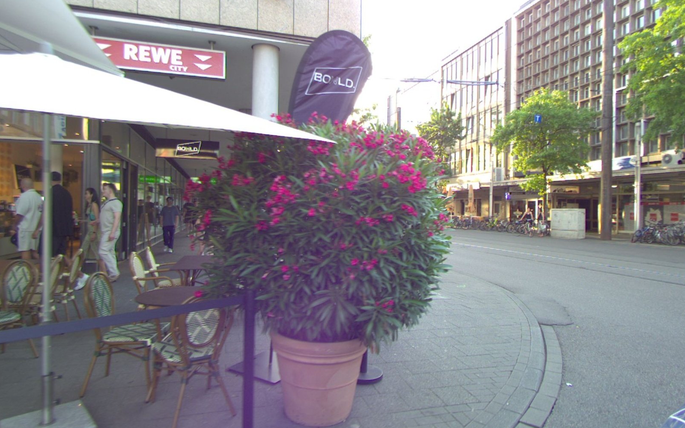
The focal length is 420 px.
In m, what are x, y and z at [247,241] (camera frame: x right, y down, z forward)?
(-0.56, 0.16, 2.50)

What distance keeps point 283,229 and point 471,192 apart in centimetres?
3458

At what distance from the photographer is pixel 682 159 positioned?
2197 cm

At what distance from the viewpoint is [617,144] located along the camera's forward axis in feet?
86.3

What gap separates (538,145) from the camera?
27.0 meters

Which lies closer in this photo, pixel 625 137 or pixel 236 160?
pixel 236 160

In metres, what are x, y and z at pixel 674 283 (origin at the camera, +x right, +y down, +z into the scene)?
(7.15, 1.43, 9.18)

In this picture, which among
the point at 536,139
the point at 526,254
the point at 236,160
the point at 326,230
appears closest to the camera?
the point at 326,230

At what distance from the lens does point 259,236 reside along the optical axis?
96.5 inches

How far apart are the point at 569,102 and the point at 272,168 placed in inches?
1085

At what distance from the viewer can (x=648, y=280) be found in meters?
9.55

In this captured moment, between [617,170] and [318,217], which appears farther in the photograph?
[617,170]

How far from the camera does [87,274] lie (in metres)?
7.12

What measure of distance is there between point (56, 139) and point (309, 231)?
1.58 m

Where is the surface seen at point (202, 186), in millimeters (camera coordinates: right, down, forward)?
(-916, -171, 2782)

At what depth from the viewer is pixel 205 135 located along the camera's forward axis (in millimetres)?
15025

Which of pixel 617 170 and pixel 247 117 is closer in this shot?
pixel 247 117

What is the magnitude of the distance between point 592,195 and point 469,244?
62.0 feet

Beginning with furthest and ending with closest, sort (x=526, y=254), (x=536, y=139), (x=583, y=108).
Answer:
(x=536, y=139) → (x=583, y=108) → (x=526, y=254)

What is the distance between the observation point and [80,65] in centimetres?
233

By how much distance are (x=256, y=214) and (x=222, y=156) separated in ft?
2.12

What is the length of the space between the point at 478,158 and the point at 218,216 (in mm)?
41052

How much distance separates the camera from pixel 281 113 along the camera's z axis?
2.95m
